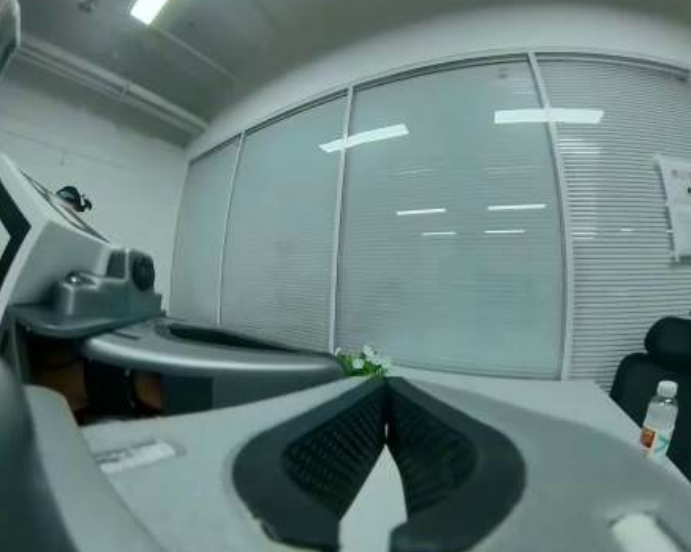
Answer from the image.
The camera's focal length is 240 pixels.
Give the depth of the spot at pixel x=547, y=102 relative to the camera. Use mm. about 748 mm
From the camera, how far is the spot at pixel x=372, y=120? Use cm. about 129.4 cm
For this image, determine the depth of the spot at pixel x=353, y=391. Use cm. about 9.3 cm
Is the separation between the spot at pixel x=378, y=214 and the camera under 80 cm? no
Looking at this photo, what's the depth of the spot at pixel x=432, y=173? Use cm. about 108.2 cm
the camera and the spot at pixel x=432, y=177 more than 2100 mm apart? no
